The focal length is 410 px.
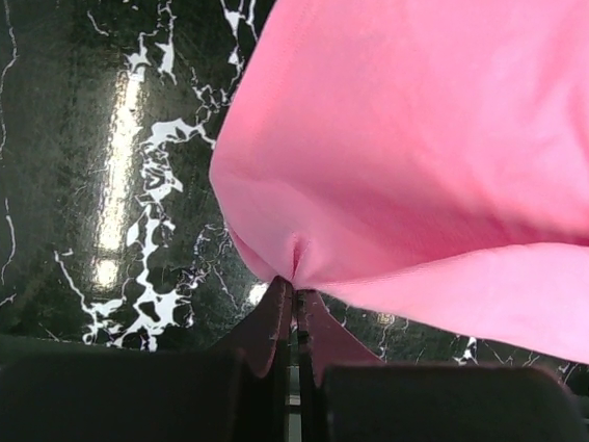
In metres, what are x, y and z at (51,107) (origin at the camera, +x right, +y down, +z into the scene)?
(-0.133, -0.062, 0.223)

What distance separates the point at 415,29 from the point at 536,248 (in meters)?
0.179

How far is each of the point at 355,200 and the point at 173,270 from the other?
4.99 inches

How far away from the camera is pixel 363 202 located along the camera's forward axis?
26.3 cm

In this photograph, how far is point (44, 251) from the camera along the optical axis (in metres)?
0.246

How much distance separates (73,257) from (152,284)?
0.050 metres

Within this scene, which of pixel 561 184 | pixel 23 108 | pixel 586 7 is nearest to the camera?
pixel 23 108

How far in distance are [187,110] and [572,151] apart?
0.253 meters

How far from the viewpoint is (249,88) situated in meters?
0.237

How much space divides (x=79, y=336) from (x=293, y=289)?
209mm

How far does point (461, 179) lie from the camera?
10.55 inches

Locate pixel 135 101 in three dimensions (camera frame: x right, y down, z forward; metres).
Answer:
(-0.089, -0.067, 0.230)

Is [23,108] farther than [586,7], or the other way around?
[586,7]

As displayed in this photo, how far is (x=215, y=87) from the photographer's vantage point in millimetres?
236

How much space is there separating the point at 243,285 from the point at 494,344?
221 mm

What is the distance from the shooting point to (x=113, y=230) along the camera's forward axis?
9.83 inches

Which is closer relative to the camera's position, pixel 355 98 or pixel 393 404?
pixel 393 404

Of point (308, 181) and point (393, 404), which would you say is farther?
point (308, 181)

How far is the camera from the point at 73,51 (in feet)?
0.713

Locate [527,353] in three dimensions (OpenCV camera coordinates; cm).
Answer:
(20.3, 11.5, 34.3)

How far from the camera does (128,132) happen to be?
234 millimetres

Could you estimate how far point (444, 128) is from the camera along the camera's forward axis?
25.7 centimetres

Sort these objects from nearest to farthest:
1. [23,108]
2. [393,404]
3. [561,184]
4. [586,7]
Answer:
[393,404] → [23,108] → [586,7] → [561,184]
